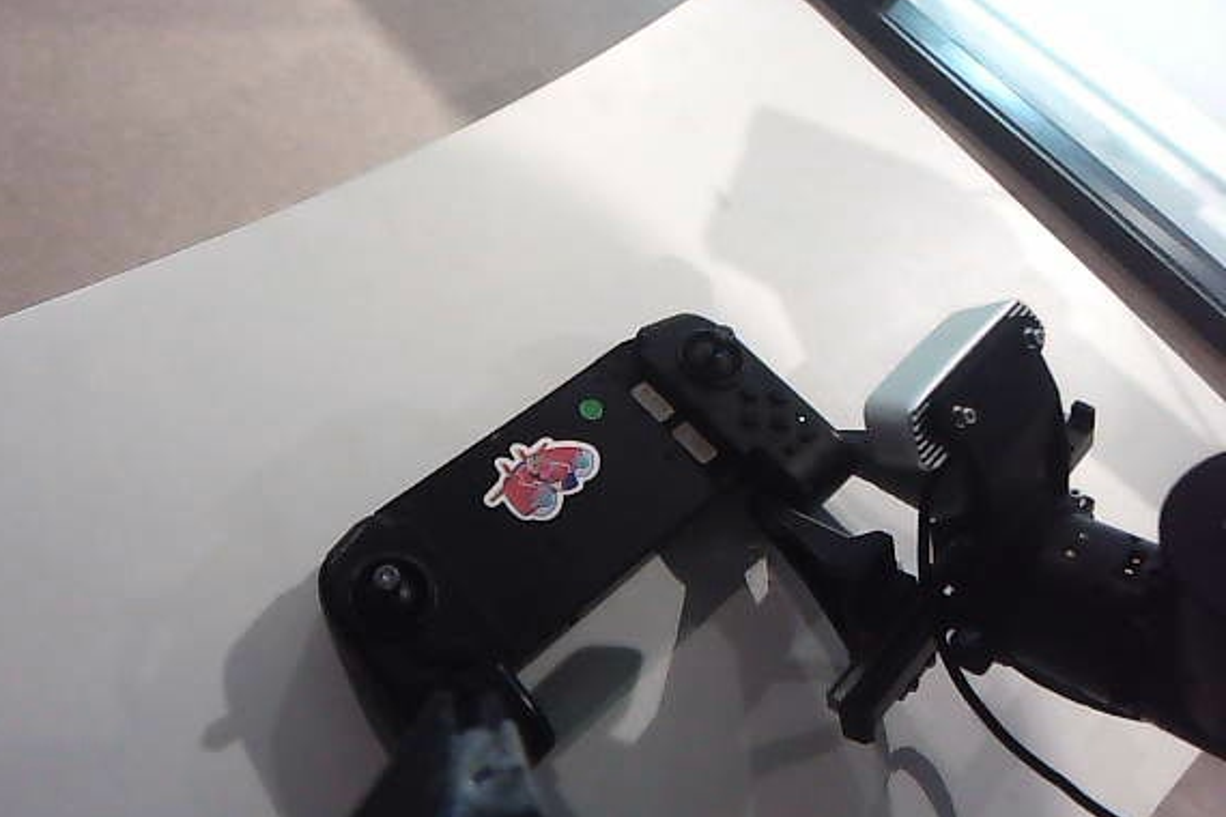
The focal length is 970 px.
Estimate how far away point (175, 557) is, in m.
0.38
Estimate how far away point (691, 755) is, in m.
0.38
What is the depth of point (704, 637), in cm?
40.8
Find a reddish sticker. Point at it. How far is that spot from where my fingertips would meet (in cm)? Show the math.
Where the fingertips would meet: pixel (460, 733), depth ≈ 9.5 cm
Reddish sticker: pixel (545, 469), depth ≈ 40.0 cm
Forward = object depth - fingertip depth = 40.0 - 9.5 = 30.5 cm
Right of the fingertips ≈ 0.5 cm
Down from the fingertips ≈ 1.4 cm
Straight-line distance = sqrt(forward^2 + right^2 + down^2) = sqrt(30.5^2 + 0.5^2 + 1.4^2) = 30.5 cm
